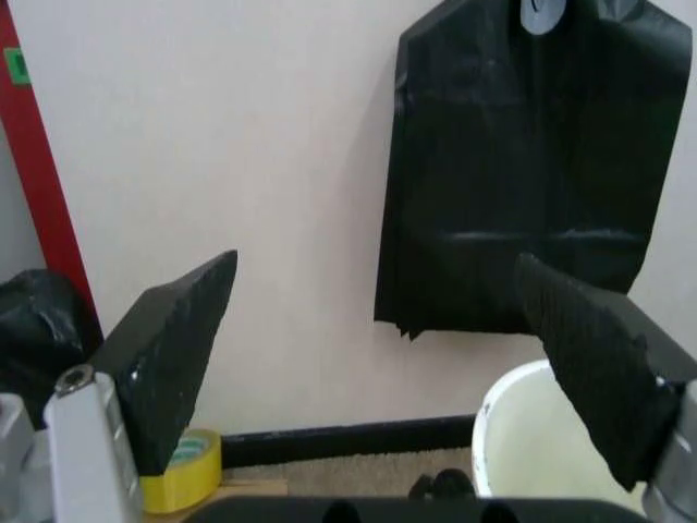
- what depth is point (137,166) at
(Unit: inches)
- 18.3 inches
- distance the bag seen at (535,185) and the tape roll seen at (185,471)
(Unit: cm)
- 55.4 centimetres
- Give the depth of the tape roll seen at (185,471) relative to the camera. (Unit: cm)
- 49.9 centimetres
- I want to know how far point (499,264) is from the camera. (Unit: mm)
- 466 millimetres
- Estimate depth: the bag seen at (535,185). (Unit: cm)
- 43.3 centimetres
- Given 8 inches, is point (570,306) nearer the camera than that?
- Yes
